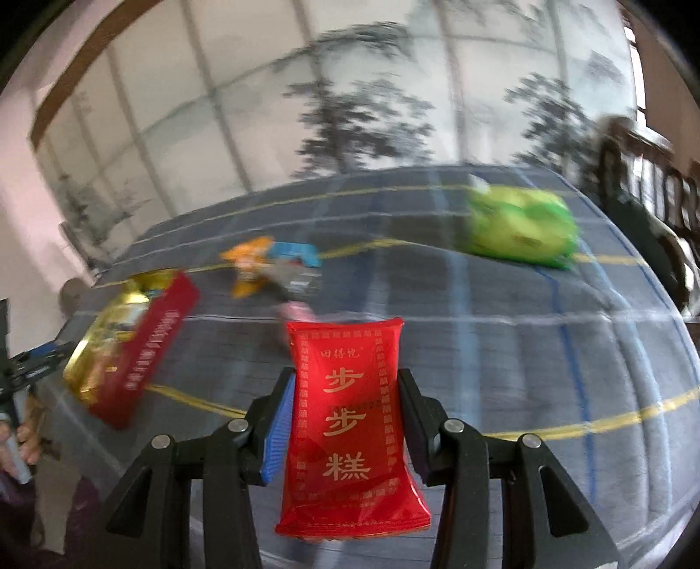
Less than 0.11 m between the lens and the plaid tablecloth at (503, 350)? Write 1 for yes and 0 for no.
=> 0
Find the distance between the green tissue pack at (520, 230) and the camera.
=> It's 0.234 m away.
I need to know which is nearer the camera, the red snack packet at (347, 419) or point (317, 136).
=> The red snack packet at (347, 419).
